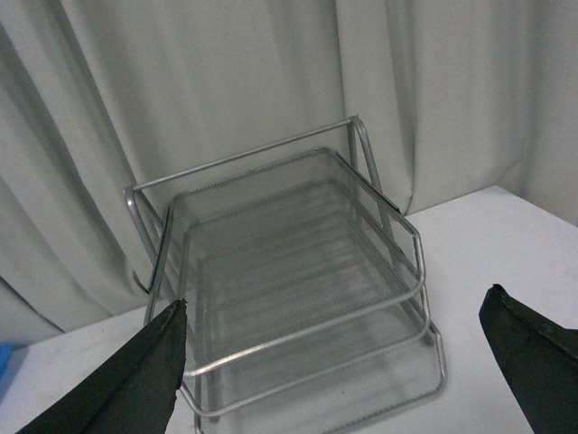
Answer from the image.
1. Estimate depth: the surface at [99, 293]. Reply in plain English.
Close to 60.2 cm.
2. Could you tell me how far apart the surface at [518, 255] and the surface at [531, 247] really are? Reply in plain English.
It's about 2.8 cm.
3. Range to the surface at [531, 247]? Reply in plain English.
Maybe 55.8 cm.
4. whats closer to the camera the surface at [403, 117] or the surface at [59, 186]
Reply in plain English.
It looks like the surface at [59, 186] is nearer.
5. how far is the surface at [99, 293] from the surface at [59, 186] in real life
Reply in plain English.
The distance is about 20.0 cm.
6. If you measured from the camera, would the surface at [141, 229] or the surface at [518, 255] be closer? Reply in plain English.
The surface at [141, 229], it seems.
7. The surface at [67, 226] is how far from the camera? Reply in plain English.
It's 51.9 cm away.
